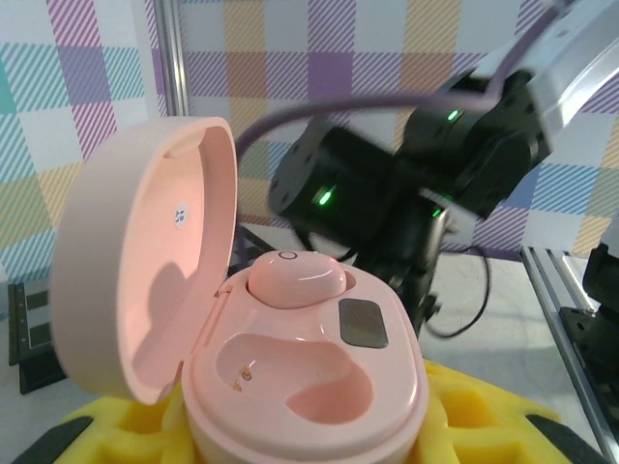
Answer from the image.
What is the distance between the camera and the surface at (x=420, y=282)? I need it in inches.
Roughly 10 in.
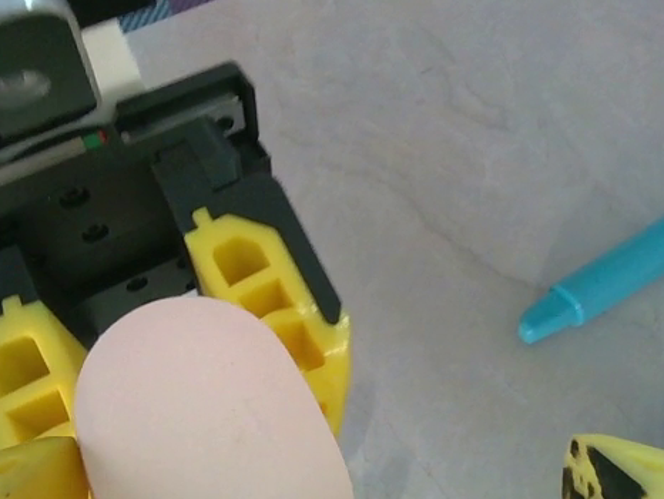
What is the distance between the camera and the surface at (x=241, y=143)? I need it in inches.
Roughly 6 in.
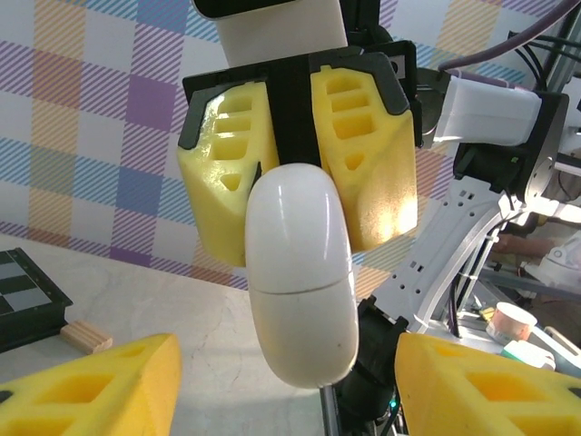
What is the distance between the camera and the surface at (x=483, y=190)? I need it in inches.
Roughly 16 in.
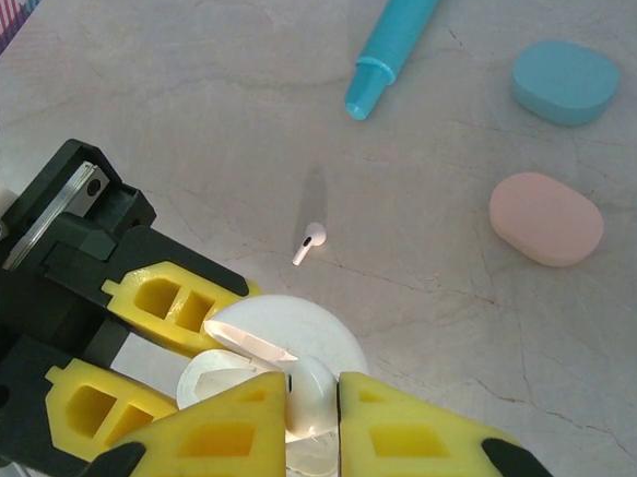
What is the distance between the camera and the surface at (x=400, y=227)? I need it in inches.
Roughly 11 in.
